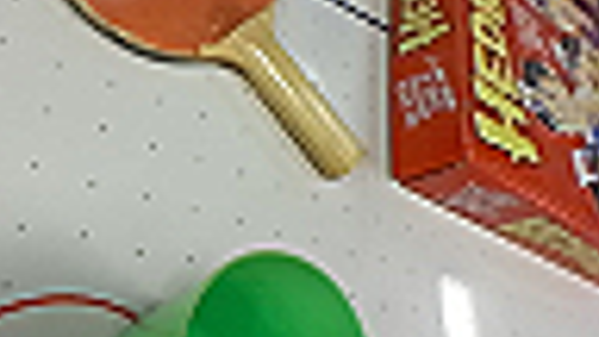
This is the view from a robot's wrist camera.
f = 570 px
I'm trying to figure out if the spot at pixel [521, 40] or the spot at pixel [327, 127] is closer to the camera. Which? Reply in plain English. -> The spot at pixel [327, 127] is in front.
Need to know the nearer one: the spot at pixel [202, 202] or the spot at pixel [533, 227]. Reply in plain English. -> That's the spot at pixel [202, 202].
Say which is more distant from the camera: the spot at pixel [21, 327] or the spot at pixel [333, 121]. Reply in plain English. -> The spot at pixel [333, 121] is deeper.
What is the depth value of the spot at pixel [340, 196]? Reply in plain English. -> Somewhere near 34.1 cm.
how far away is the spot at pixel [202, 202] from the spot at pixel [327, 127]
Reply in plain English. -> Around 8.5 cm, point to point.
Between the spot at pixel [340, 196] and the spot at pixel [533, 227], how far is it? Reply in plain English. -> ~15.8 cm
